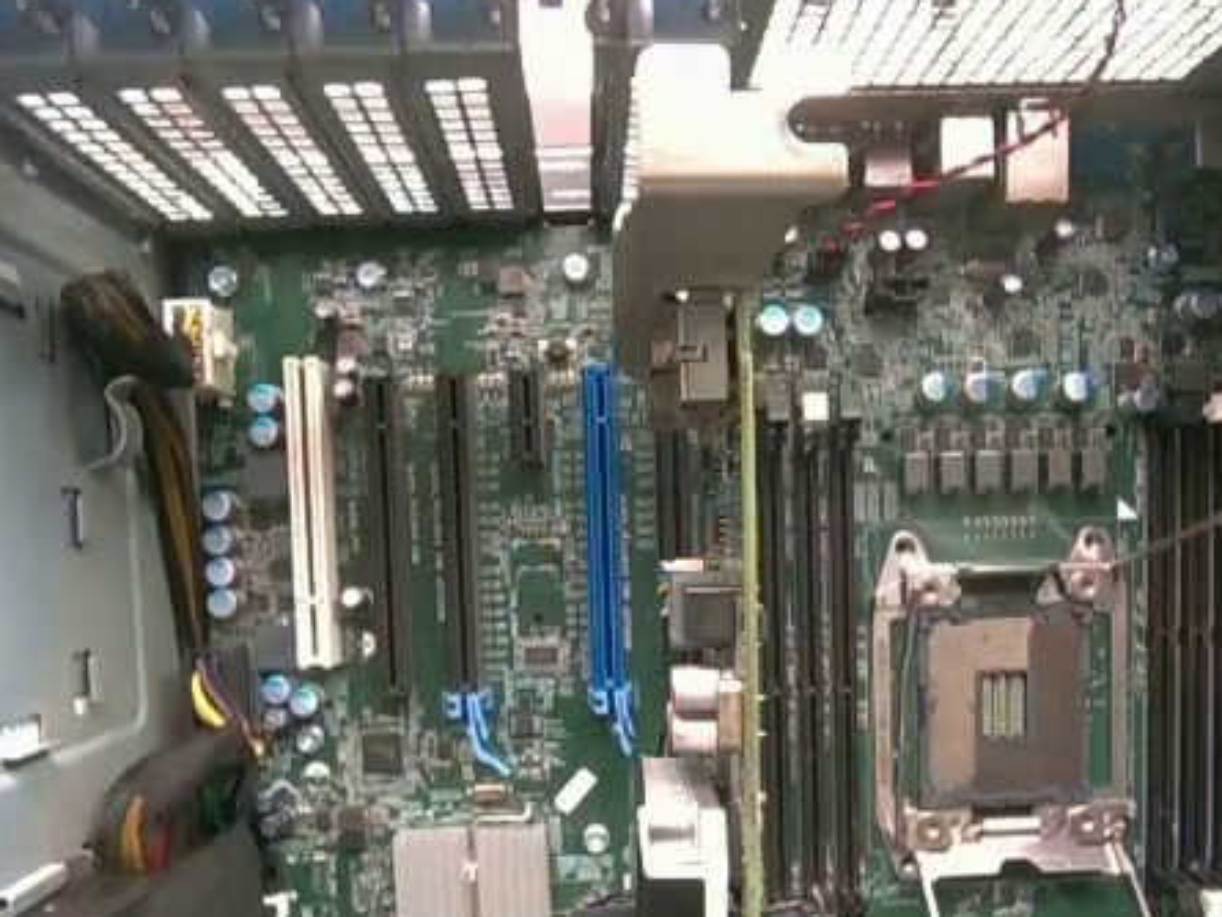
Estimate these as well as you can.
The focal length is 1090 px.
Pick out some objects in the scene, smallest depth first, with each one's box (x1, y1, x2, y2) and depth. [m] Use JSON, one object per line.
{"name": "black cable bundle", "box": [60, 269, 209, 656], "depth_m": 0.238}
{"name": "black cable bundle", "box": [91, 725, 255, 873], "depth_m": 0.245}

